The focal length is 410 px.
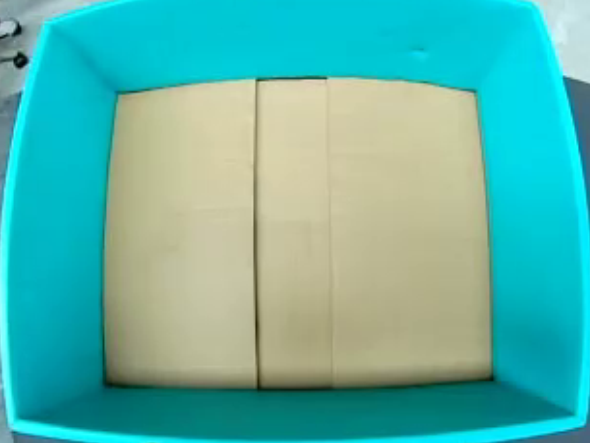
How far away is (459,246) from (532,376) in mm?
132

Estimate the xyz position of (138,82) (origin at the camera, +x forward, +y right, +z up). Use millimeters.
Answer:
(363, -150, 140)

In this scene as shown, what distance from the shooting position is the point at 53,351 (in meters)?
0.255

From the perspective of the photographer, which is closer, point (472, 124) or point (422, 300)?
point (422, 300)

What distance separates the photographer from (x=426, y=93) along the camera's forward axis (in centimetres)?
36.8

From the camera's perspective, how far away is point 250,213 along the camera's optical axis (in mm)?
349

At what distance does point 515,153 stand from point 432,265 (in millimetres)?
121

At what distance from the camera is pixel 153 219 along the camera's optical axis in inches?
13.87

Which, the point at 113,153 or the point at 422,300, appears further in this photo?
the point at 113,153

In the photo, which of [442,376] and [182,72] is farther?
[182,72]

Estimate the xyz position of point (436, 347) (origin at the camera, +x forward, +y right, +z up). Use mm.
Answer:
(324, 122, -105)

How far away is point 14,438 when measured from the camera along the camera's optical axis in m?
0.322

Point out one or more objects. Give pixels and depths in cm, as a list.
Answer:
- empty shoebox [298, 18]: 28.7 cm

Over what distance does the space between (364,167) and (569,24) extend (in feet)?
5.096

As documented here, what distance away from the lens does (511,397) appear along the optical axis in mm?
249

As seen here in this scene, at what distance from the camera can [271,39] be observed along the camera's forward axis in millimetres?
315

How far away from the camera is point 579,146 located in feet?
1.190

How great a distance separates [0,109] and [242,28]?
33.6cm
